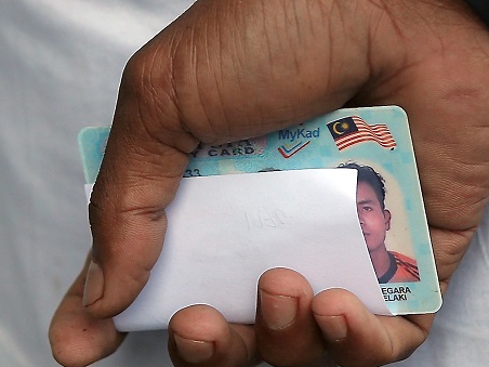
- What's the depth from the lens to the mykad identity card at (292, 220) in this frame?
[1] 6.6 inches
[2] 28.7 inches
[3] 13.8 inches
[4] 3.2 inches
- 3
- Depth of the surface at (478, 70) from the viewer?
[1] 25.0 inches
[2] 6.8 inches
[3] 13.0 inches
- 3
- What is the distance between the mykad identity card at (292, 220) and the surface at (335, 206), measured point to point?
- 0.5 inches.
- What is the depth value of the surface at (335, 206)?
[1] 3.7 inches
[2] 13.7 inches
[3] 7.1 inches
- 2
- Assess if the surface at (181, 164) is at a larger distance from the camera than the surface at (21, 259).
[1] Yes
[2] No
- 2
